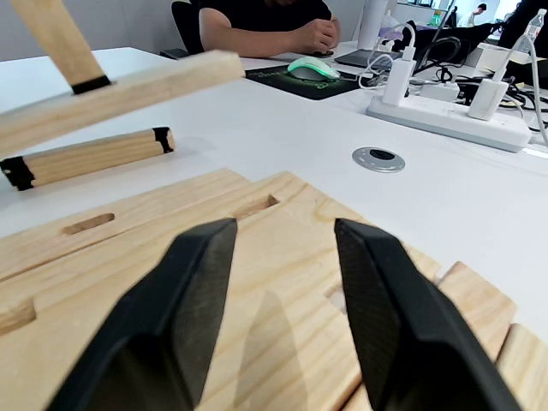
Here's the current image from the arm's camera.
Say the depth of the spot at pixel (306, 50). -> Approx. 817 mm.
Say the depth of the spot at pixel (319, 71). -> Approx. 583 mm.
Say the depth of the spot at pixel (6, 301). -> Approx. 114 mm.
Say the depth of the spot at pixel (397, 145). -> Approx. 339 mm.
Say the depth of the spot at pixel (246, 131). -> Approx. 343 mm.
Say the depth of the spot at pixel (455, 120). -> Approx. 374 mm.
